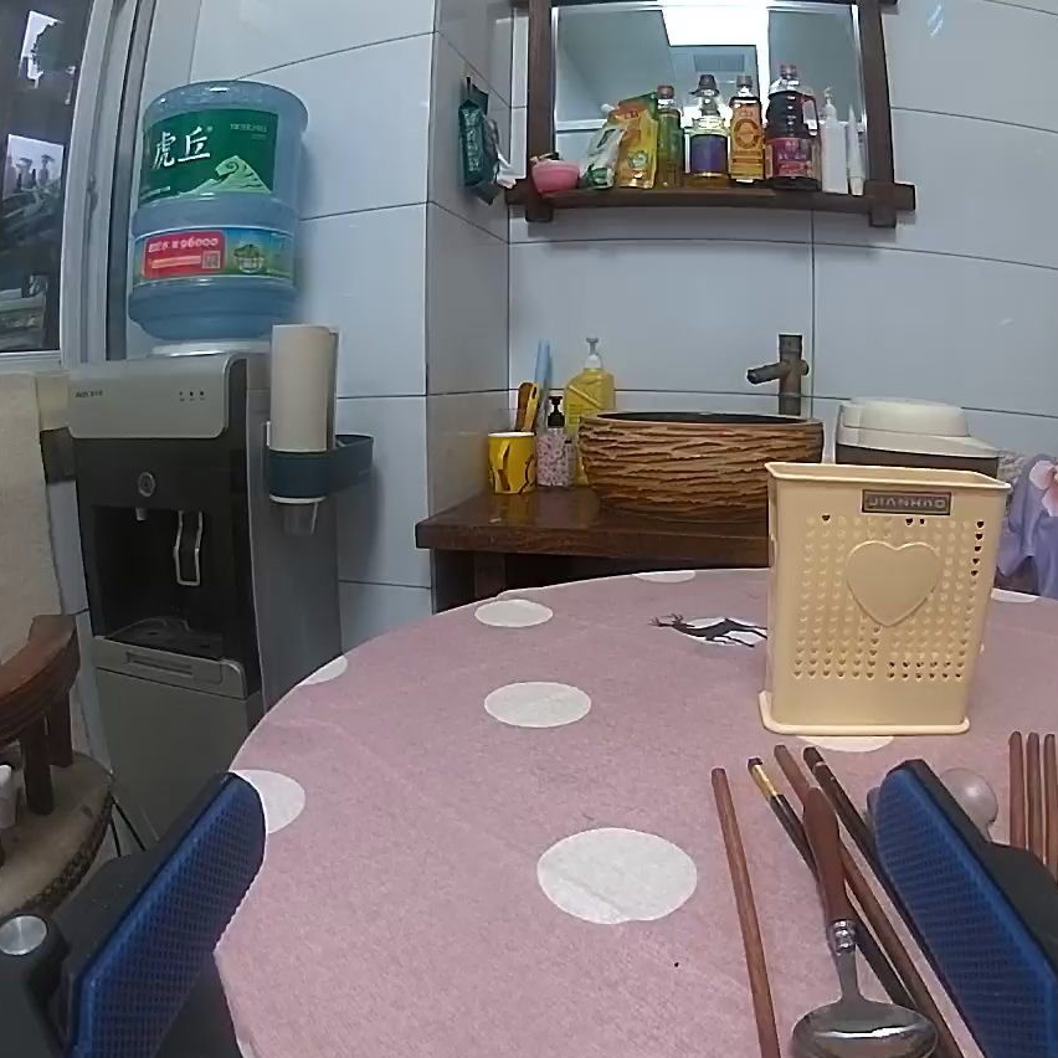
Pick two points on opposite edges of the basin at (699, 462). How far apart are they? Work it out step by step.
Real size ≈ 14.7 cm
Edge pixels: (699, 517), (702, 412)
Apparent size = √((702 − 699)² + (517 − 412)²) = 105 px
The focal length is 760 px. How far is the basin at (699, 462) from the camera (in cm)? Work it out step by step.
Depth = focal length × real size ÷ apparent size = 760 × 14.7 ÷ 105 = 106.4 cm
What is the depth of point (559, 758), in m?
0.414
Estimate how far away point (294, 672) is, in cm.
110.0
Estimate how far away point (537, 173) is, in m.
1.299
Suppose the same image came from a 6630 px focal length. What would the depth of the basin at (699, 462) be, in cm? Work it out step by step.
Depth = focal length × real size ÷ apparent size = 6630 × 14.7 ÷ 105 = 928.2 cm
